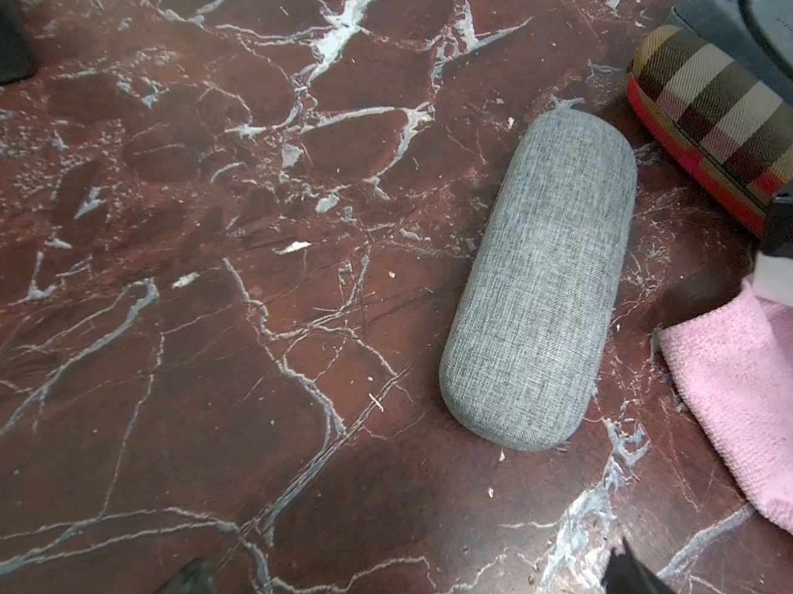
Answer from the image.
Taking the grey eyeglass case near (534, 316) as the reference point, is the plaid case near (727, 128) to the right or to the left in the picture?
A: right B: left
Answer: A
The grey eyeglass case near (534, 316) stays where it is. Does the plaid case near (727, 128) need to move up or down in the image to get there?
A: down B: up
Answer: A
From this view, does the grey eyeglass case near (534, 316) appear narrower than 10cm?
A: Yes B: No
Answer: A
